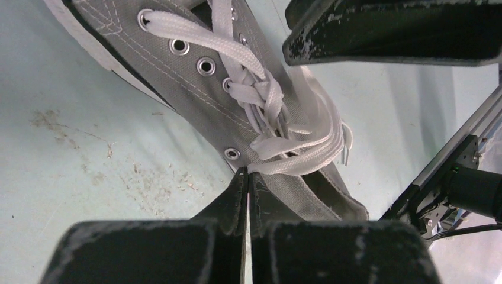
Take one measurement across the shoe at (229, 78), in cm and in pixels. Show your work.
True span ≈ 6.3 cm
Edge pixels: (193, 125), (263, 35)
Span in the image = √((263 - 193)² + (125 - 35)²) = 114 px
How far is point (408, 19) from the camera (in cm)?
9.5
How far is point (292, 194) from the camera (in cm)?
16.0
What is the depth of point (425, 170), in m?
0.366
